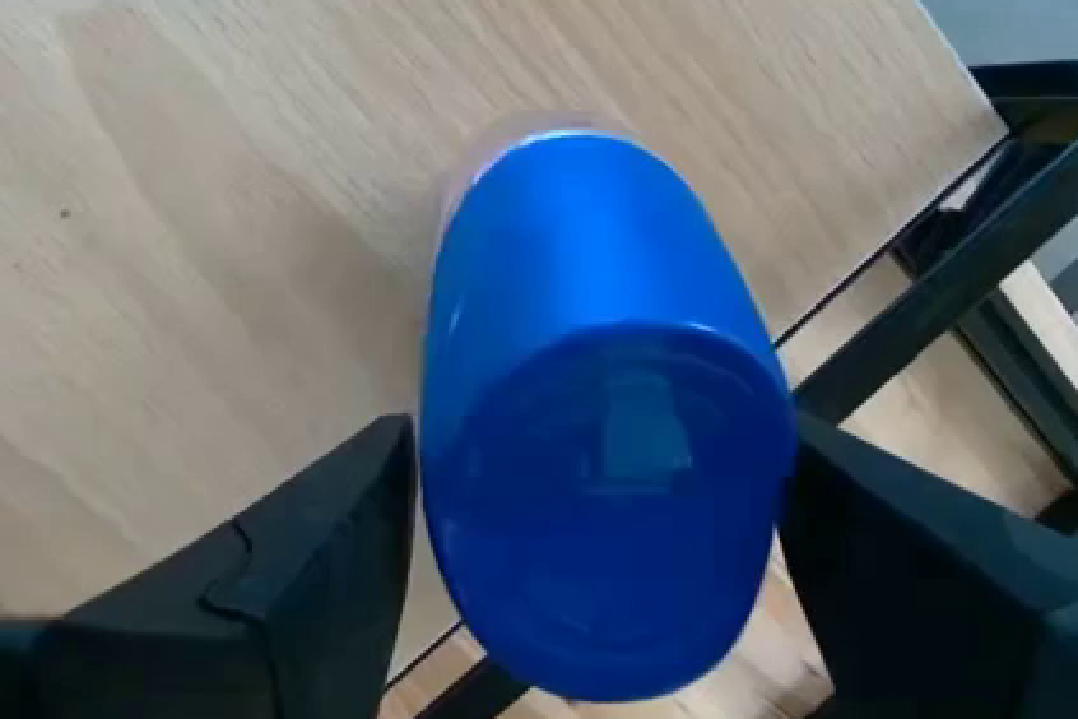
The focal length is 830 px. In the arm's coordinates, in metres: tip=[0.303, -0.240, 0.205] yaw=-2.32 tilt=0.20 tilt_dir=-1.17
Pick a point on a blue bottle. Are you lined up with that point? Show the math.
Blue bottle: pixel (602, 444)
Going straight down, the gripper lands at: (604, 446)
Offset right in the picture ≈ -0.005 m
Offset up in the picture ≈ 0.009 m
Picture right, in the arm's axes = (cos(yaw), sin(yaw)) = (cos(-2.32), sin(-2.32)) = (-0.681, -0.732)
Picture up, in the arm's axes = (-sin(yaw), cos(yaw)) = (0.732, -0.681)
Move = offset right * picture right + offset up * picture up = -0.005 * (-0.681, -0.732) + 0.009 * (0.732, -0.681) = (0.010, -0.002) m
Goal = tip + move = (0.303, -0.240) + (0.010, -0.002) = (0.313, -0.242) m
Distance to move = sqrt(0.010^2 + (-0.002)^2) = 0.010 m
Lined up (within 0.02 m)? 0.010 < 0.02, so yes
